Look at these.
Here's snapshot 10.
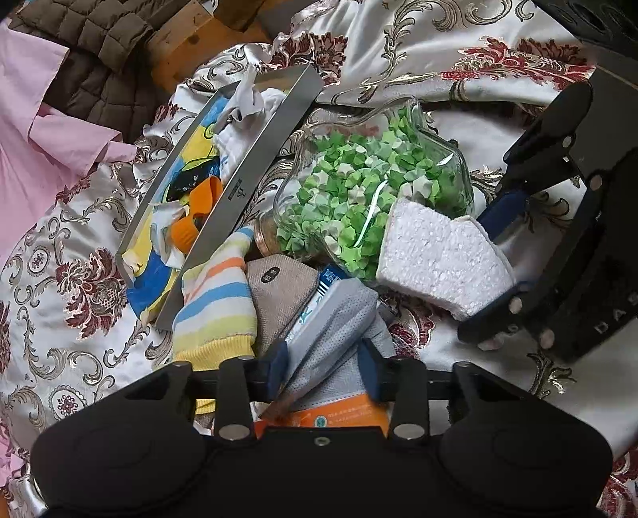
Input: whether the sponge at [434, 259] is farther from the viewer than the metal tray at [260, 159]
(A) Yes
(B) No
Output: B
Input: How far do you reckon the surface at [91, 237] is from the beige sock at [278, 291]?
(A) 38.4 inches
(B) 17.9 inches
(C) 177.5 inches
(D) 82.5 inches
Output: B
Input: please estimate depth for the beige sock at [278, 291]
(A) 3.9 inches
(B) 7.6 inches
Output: B
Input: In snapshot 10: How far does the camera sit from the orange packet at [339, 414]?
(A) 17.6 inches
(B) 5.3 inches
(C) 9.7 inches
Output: B
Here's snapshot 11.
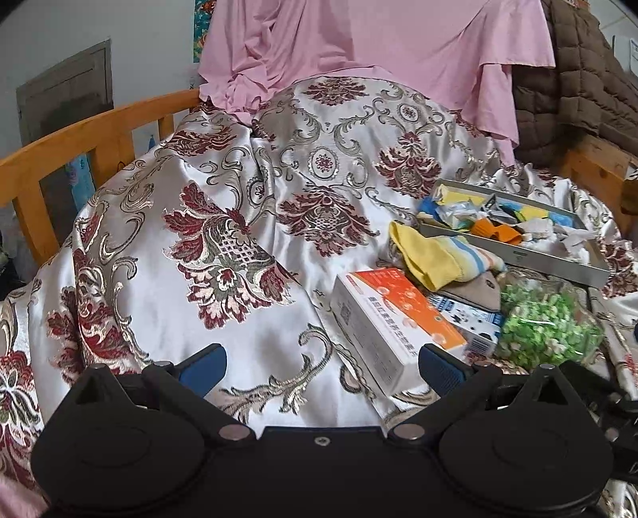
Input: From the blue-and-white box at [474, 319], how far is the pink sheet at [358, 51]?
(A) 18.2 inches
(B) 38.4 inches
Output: B
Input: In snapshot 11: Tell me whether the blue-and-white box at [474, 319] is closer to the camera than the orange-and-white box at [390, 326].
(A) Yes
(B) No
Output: B
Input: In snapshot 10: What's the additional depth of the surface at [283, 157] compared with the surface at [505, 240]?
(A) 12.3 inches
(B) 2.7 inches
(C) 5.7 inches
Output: C
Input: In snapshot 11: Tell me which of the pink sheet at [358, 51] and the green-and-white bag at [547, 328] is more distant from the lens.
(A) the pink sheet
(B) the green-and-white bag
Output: A
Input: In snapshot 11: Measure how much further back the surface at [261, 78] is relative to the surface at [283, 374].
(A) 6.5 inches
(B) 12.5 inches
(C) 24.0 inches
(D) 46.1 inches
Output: C
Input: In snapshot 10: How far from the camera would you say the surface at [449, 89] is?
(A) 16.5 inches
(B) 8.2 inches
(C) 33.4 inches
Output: B
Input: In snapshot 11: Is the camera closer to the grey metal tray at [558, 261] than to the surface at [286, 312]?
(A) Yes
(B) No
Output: B
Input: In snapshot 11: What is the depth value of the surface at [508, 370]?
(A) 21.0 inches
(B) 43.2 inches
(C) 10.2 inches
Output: C
